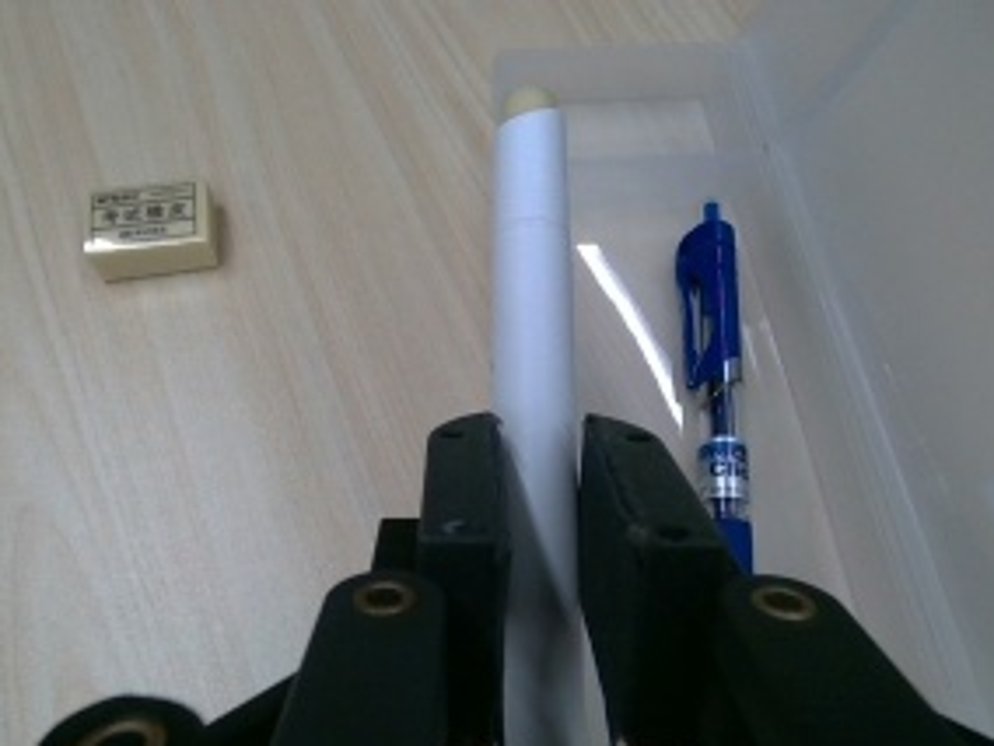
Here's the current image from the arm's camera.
gripper aperture needed for the small cream eraser at (155, 229)? I need it in cm. Number only. 2.3
Work out how far the blue pen at (712, 351) is from the camera's viewpoint. I need it in cm. Number only. 19.5
Checking: how far is the white cylindrical stick at (533, 299) from the small cream eraser at (155, 229)? I need it in cm. Number only. 14.2
What length does the small cream eraser at (155, 229) have? I need it in cm. Number only. 3.3
Say which is more distant from the camera: the small cream eraser at (155, 229) or the white cylindrical stick at (533, 299). small cream eraser
